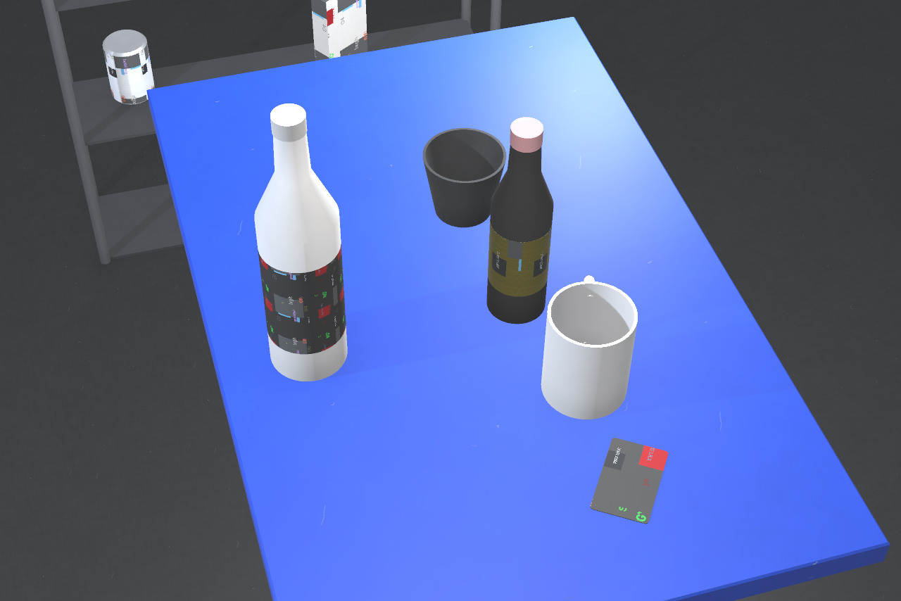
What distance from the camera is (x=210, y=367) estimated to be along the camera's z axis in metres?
2.50

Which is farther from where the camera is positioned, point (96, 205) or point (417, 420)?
point (96, 205)

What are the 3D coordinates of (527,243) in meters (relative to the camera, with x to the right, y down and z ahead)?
(0.073, -0.055, 1.401)

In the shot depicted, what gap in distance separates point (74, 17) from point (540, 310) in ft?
6.60

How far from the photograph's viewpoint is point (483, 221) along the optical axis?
158.5 cm

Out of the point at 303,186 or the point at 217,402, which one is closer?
the point at 303,186

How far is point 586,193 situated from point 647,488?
0.40 metres

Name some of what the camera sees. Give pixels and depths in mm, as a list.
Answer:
- card [629, 481]: 1349 mm
- mug [587, 367]: 1345 mm

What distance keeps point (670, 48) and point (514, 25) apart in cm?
33.7

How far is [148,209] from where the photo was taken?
9.044 ft

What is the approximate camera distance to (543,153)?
5.460ft

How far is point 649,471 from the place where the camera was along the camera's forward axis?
1357 millimetres

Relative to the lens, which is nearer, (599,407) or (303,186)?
(303,186)

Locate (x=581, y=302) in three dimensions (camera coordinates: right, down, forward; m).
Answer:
(0.125, 0.002, 1.398)

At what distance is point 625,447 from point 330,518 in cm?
28.3

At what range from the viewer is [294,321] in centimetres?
136.6

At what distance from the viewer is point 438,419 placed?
1.40 metres

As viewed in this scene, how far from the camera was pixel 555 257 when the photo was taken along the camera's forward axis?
5.081ft
